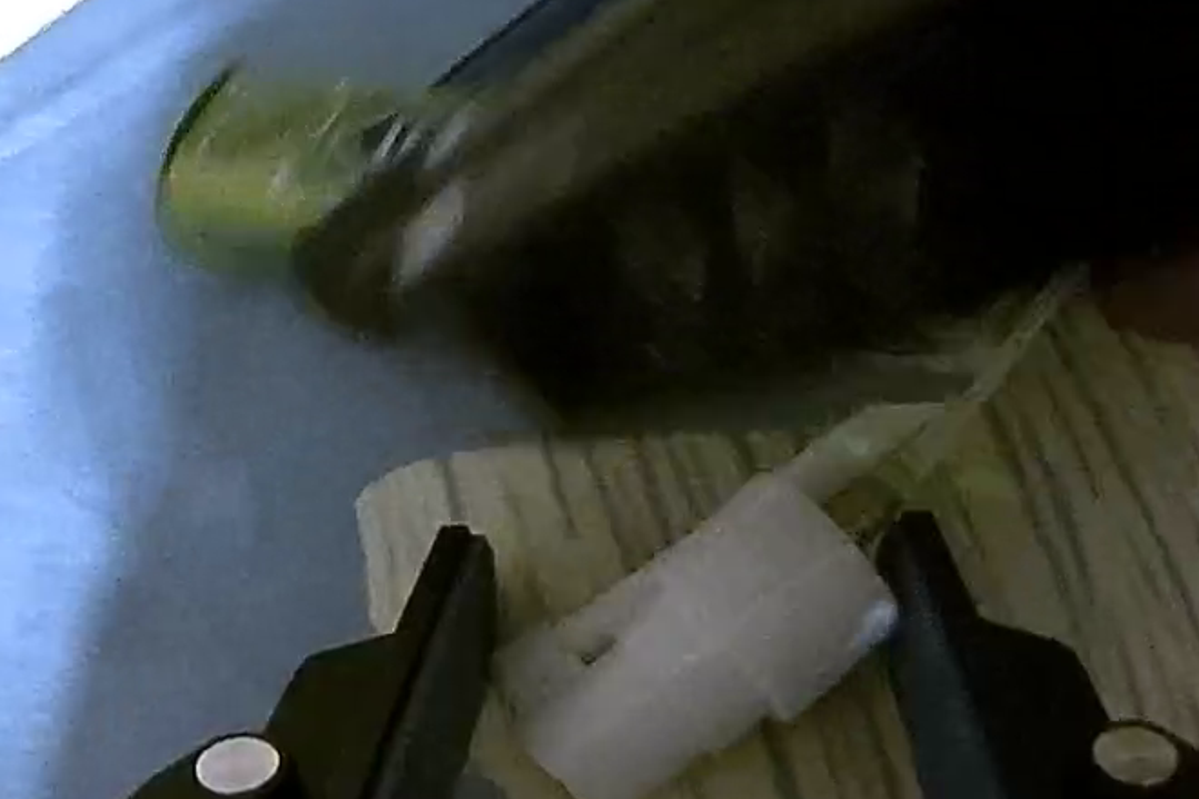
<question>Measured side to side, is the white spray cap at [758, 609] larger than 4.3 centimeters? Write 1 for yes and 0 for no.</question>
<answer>0</answer>
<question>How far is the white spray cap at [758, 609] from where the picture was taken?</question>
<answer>About 10.6 centimeters.</answer>
